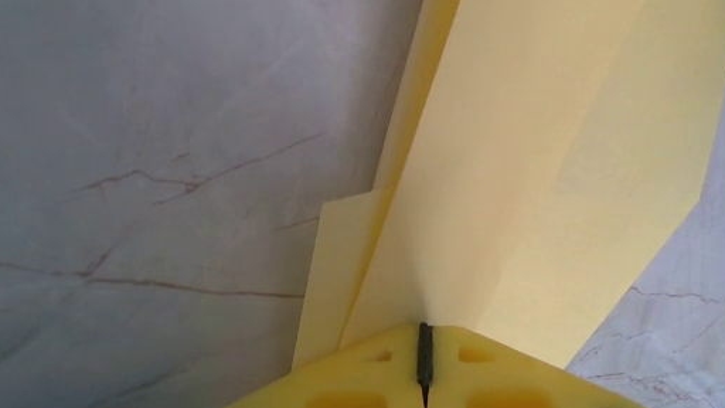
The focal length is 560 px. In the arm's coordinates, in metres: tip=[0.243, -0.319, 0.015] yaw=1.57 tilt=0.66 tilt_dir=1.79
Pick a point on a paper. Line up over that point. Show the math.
Paper: at (569, 89)
Going straight down, the gripper lands at: (416, 351)
Error right in the picture: about 0.032 m
Error up in the picture: about 0.041 m
Picture right, in the arm's axes = (cos(yaw), sin(yaw)) = (cos(1.57), sin(1.57)) = (0.001, 1.000)
Picture up, in the arm's axes = (-sin(yaw), cos(yaw)) = (-1.000, 0.001)
Move = error right * picture right + error up * picture up = 0.032 * (0.001, 1.000) + 0.041 * (-1.000, 0.001) = (-0.041, 0.032) m
New position = tip + move = (0.243, -0.319) + (-0.041, 0.032) = (0.202, -0.287) m
Distance to move = sqrt((-0.041)^2 + 0.032^2) = 0.052 m
Lined up already (within 0.02 m)? 0.052 >= 0.02, so no
